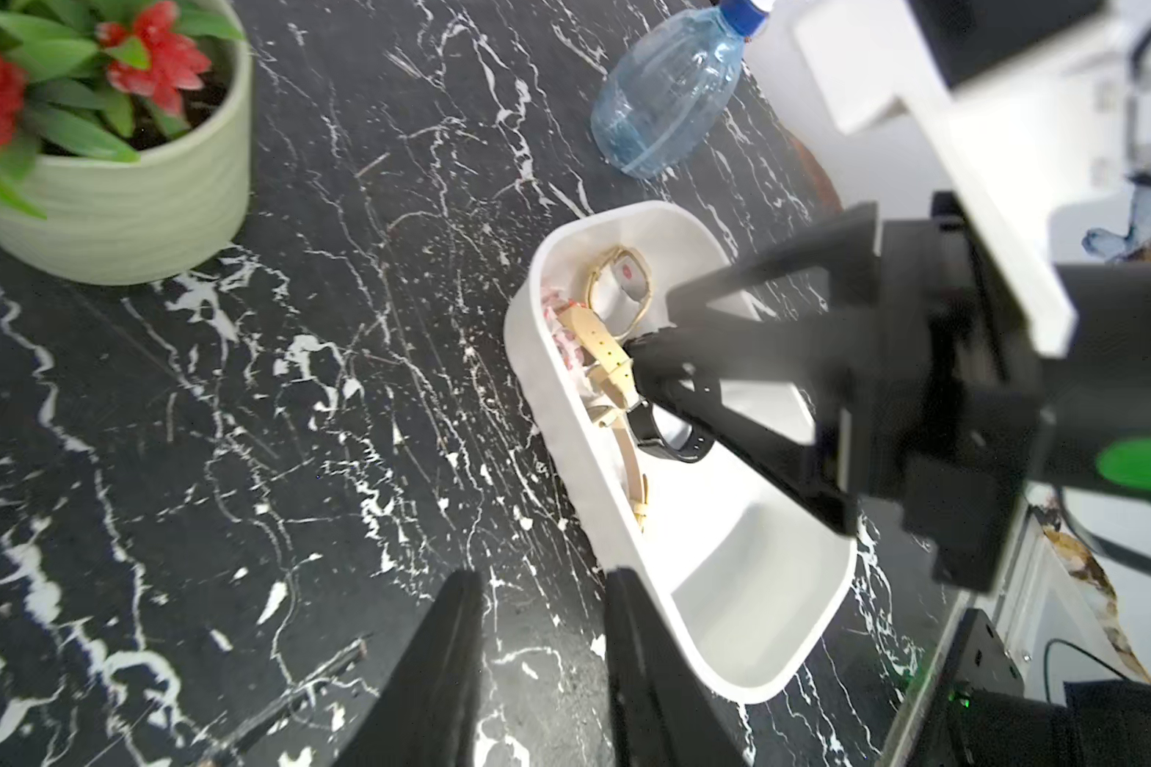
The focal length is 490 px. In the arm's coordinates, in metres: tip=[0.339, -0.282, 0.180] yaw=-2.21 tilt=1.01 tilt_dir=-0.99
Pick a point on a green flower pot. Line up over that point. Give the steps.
Green flower pot: pixel (135, 221)
Going straight down, the gripper lands at: (377, 583)
Gap right in the picture: about -0.113 m
Gap up in the picture: about 0.110 m
Picture right, in the arm's axes = (cos(yaw), sin(yaw)) = (cos(-2.21), sin(-2.21)) = (-0.597, -0.803)
Picture up, in the arm's axes = (-sin(yaw), cos(yaw)) = (0.803, -0.597)
Move = gap right * picture right + gap up * picture up = -0.113 * (-0.597, -0.803) + 0.110 * (0.803, -0.597) = (0.156, 0.025) m
Target = tip + move = (0.339, -0.282) + (0.156, 0.025) = (0.495, -0.257) m
Length of the move = sqrt(0.156^2 + 0.025^2) = 0.158 m
Lined up already (within 0.02 m)? 0.158 >= 0.02, so no
